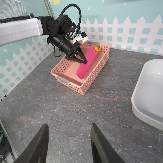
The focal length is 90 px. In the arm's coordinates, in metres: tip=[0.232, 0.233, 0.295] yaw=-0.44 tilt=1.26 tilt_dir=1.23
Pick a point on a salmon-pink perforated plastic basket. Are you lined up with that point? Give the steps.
Salmon-pink perforated plastic basket: at (91, 83)
Where the gripper would land if it went straight down: (94, 159)
Offset right in the picture ≈ 0.037 m, ignoring height (the point only appears left of the landing spot because of the viewpoint)
Offset up in the picture ≈ 0.264 m
Picture right, in the arm's axes = (cos(yaw), sin(yaw)) = (cos(-0.44), sin(-0.44)) = (0.905, -0.426)
Picture up, in the arm's axes = (-sin(yaw), cos(yaw)) = (0.426, 0.905)
Move = offset right × picture right + offset up × picture up = 0.037 × (0.905, -0.426) + 0.264 × (0.426, 0.905) = (0.146, 0.223) m
New position = tip + move = (0.232, 0.233) + (0.146, 0.223) = (0.378, 0.456) m
Length of the move = √(0.146² + 0.223²) = 0.267 m
Lined up (within 0.02 m)? 0.267 ≥ 0.02, so no
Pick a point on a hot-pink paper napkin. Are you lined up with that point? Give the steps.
Hot-pink paper napkin: at (85, 65)
Where the gripper would land if it went straight down: (94, 159)
Offset right in the picture ≈ 0.029 m, ignoring height (the point only appears left of the landing spot because of the viewpoint)
Offset up in the picture ≈ 0.336 m
Picture right, in the arm's axes = (cos(yaw), sin(yaw)) = (cos(-0.44), sin(-0.44)) = (0.905, -0.426)
Picture up, in the arm's axes = (-sin(yaw), cos(yaw)) = (0.426, 0.905)
Move = offset right × picture right + offset up × picture up = 0.029 × (0.905, -0.426) + 0.336 × (0.426, 0.905) = (0.169, 0.292) m
New position = tip + move = (0.232, 0.233) + (0.169, 0.292) = (0.401, 0.525) m
Length of the move = √(0.169² + 0.292²) = 0.337 m
Lined up (within 0.02 m)? 0.337 ≥ 0.02, so no
